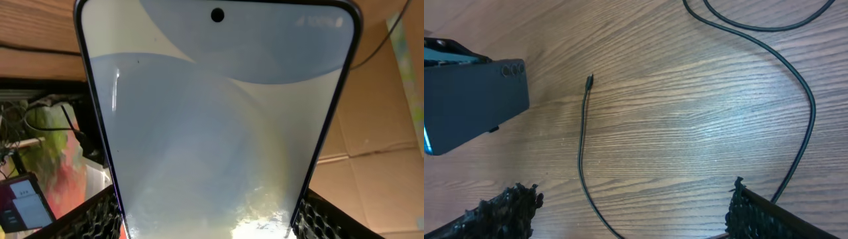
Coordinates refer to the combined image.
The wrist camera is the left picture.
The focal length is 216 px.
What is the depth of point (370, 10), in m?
0.551
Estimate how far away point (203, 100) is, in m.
0.065
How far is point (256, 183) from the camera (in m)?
0.078
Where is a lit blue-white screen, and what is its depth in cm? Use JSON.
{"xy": [215, 119], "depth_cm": 6.8}
